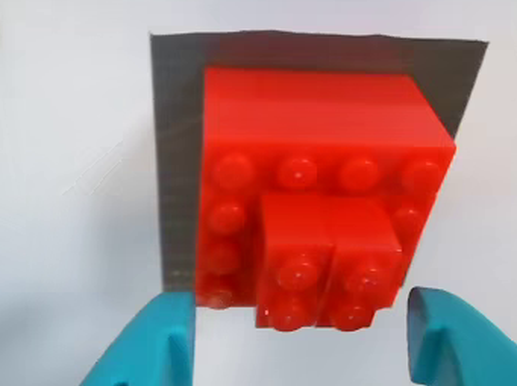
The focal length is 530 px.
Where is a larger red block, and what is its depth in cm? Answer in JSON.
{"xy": [326, 164], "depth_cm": 6.5}
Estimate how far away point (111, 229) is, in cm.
9.5
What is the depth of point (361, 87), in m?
0.08
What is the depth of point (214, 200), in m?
0.07
